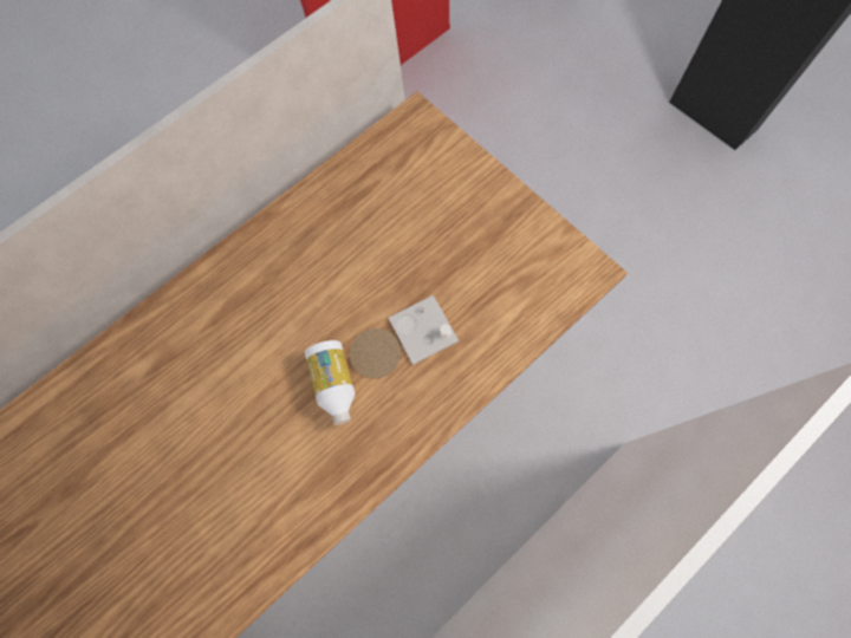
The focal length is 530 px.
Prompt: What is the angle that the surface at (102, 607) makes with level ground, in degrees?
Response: 0 deg.

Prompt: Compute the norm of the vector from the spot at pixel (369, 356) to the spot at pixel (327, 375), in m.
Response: 0.102m.

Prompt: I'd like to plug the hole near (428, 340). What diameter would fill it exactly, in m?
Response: 0.022m.

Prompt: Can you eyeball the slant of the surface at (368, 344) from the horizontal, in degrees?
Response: 0 deg.

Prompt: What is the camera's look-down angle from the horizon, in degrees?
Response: 71 deg.

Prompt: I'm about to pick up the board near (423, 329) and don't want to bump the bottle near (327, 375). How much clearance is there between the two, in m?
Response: 0.104m.

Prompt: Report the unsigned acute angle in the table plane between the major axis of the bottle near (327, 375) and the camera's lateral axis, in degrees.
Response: 72 deg.

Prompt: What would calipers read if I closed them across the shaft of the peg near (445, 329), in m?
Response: 0.019m.

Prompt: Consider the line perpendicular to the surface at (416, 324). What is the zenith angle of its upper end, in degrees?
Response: 9 deg.

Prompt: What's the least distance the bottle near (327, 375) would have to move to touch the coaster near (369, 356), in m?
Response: 0.015m.

